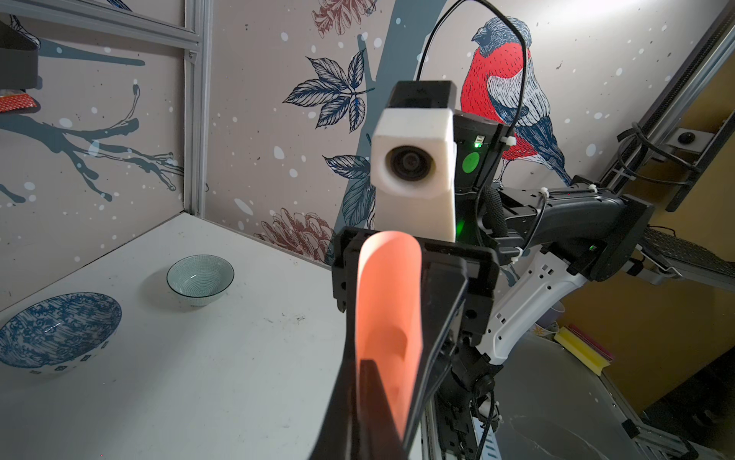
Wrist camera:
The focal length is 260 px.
i need the depth for point column 165, row 138
Round it. Reply in plain English. -> The depth of point column 165, row 138 is 0.66 meters.
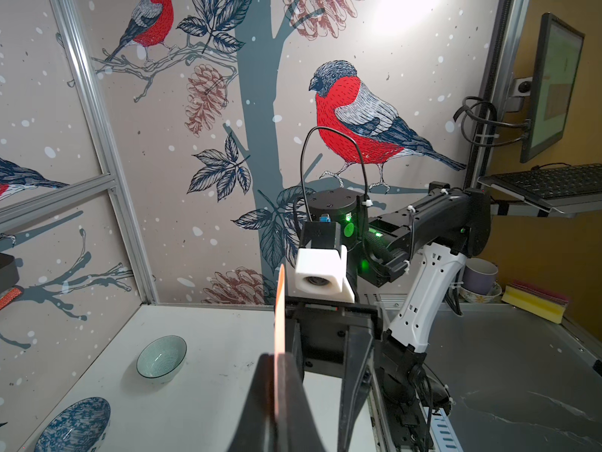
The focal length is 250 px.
i need the depth for point column 8, row 197
Round it. Reply in plain English. -> The depth of point column 8, row 197 is 0.48 meters.
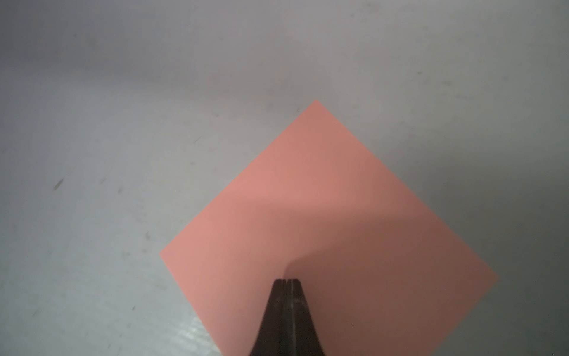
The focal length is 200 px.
i need the depth for point column 402, row 325
Round it. Reply in plain English. -> The depth of point column 402, row 325 is 0.09 meters.
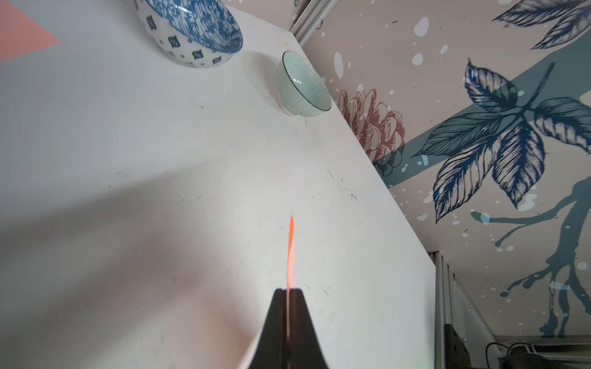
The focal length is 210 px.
i need the depth for point column 237, row 279
Round it. Reply in plain English. -> The depth of point column 237, row 279 is 0.19 meters.
